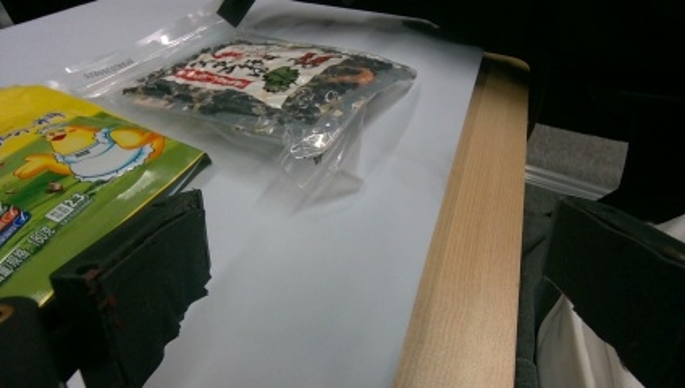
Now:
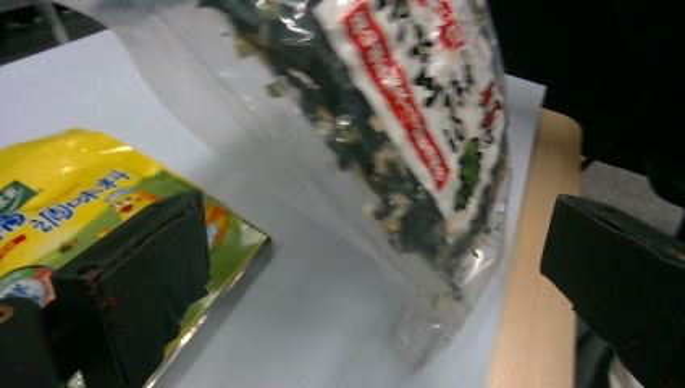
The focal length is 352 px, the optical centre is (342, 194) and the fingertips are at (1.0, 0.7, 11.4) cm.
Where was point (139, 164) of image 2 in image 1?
[78, 108]
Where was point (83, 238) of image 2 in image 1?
[11, 162]
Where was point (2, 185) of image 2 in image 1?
out of view
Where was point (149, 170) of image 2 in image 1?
[88, 112]
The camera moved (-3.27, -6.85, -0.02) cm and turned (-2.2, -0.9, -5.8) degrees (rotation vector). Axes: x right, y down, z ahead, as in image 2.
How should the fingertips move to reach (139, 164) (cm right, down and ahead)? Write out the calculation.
In image 1: (78, 108)
Lens distortion: small
Without the rotation = (78, 108) rotated by (2.2, 0.9, 5.8) degrees = (94, 69)
Shift in y = 69 - 164 = -95 px
Pixels from centre = 69 - 194 = -125 px
Depth = (focal length × move down - pixels from centre × move ahead) / shift = (352 × (-6.85) - (-125) × (-0.02)) / (-95) = (-2411.2 - 2.5) / (-95) = -2413.7 / (-95) = 25.4 cm
Right of the camera ≈ -14.8 cm
Down from the camera ≈ -2.2 cm
Offset = (right, down, depth) - fingertips = (-14.8, -2.2, 25.4) - (1.0, 0.7, 11.4) = (-15.8, -2.9, 14.0) cm
Is that point where the fingertips would close? no
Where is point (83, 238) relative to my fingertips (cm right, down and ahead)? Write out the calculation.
In image 1: (11, 162)
Lens distortion: small
Without the rotation = (11, 162) rotated by (2.2, 0.9, 5.8) degrees = (25, 116)
Shift in y = 116 - 238 = -122 px
Pixels from centre = 116 - 194 = -78 px
Depth = (focal length × move down - pixels from centre × move ahead) / shift = (352 × (-6.85) - (-78) × (-0.02)) / (-122) = (-2411.2 - 1.56) / (-122) = -2412.76 / (-122) = 19.8 cm
Right of the camera ≈ -14.8 cm
Down from the camera ≈ 2.5 cm
Offset = (right, down, depth) - fingertips = (-14.8, 2.5, 19.8) - (1.0, 0.7, 11.4) = (-15.8, 1.8, 8.4) cm
Is that point where the fingertips would close? no
